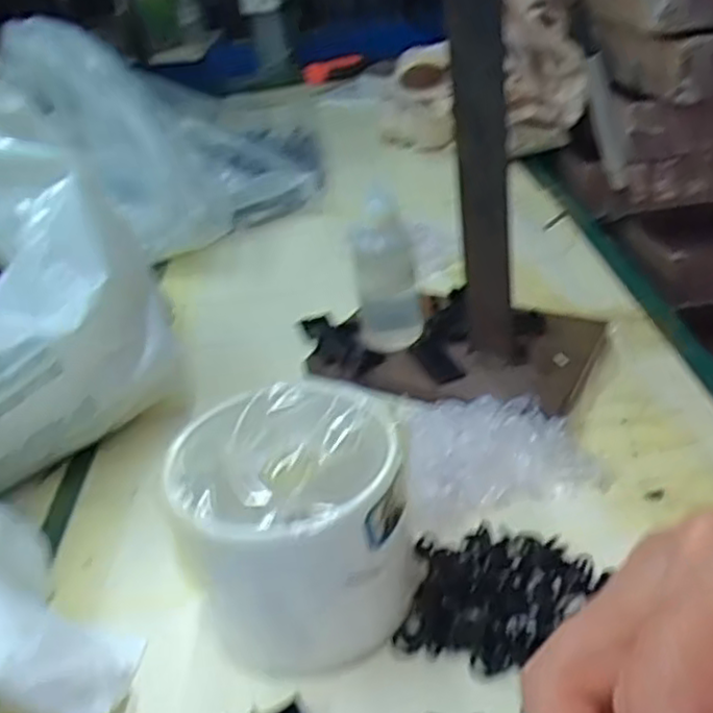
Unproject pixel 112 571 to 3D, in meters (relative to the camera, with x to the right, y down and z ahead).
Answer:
(-0.108, 0.095, 0.326)

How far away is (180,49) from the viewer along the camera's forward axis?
3.639 ft

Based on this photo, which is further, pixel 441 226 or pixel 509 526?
pixel 441 226

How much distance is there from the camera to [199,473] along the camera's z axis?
257mm

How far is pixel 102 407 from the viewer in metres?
0.357

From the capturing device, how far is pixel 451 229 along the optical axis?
58.4 cm

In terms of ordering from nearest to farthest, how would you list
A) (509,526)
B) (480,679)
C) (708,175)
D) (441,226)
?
(480,679) < (509,526) < (441,226) < (708,175)

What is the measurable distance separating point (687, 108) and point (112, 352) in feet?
1.593

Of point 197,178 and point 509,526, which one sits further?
point 197,178

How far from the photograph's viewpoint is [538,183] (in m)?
0.644

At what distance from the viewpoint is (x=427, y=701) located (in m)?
0.252

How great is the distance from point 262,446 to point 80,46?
45.0 centimetres

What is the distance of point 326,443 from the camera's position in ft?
0.890

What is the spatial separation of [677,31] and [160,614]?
0.558 meters

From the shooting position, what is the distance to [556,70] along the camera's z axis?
73.2 cm

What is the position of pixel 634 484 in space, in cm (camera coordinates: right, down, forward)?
(12.4, 5.7, 32.9)

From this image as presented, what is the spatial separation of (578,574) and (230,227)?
43.4 cm

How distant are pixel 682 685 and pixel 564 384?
25.1 centimetres

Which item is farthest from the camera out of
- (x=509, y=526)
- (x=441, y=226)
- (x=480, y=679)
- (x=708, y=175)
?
(x=708, y=175)

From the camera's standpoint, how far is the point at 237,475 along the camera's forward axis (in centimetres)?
25.8

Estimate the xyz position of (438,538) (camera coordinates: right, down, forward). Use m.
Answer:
(0.034, 0.076, 0.308)

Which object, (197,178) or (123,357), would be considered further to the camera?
(197,178)

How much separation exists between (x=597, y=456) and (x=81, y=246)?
0.865 ft
